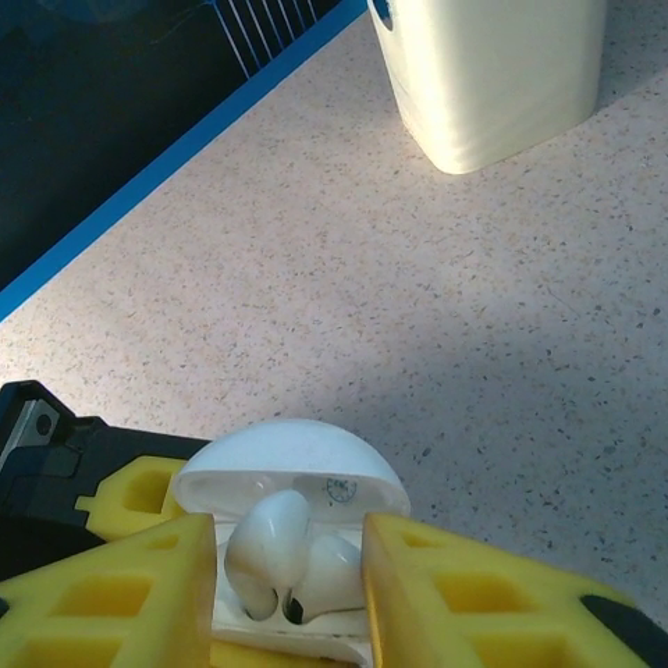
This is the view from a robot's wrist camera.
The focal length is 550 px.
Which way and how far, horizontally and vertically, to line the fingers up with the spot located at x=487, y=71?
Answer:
right 12.6 centimetres, then up 7.3 centimetres
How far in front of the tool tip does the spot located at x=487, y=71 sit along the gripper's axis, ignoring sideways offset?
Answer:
30.6 centimetres
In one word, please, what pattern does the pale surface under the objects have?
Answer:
Speckled
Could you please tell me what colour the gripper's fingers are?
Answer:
The gripper's fingers are yellow.
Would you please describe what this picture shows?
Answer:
A gripper with yellow fingers is positioned around an open white earbud case with earbuds in it, on a speckled surface with a cream-coloured container and a dark, blue-edged object further back.
